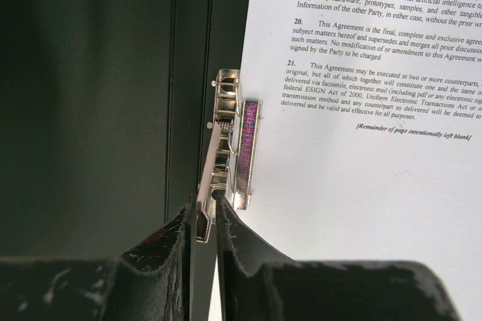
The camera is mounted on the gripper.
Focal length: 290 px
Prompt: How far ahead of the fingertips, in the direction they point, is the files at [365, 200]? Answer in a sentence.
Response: Ignoring sideways offset, the files at [365, 200] are ahead of the fingertips along the approach axis by 1.9 cm.

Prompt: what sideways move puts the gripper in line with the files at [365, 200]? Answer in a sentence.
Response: The lateral move that lines the hand up with the files at [365, 200] is 10.0 cm right.

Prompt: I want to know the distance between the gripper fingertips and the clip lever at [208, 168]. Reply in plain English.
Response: Distance from the fingertips to the clip lever at [208, 168]: 2.9 cm.

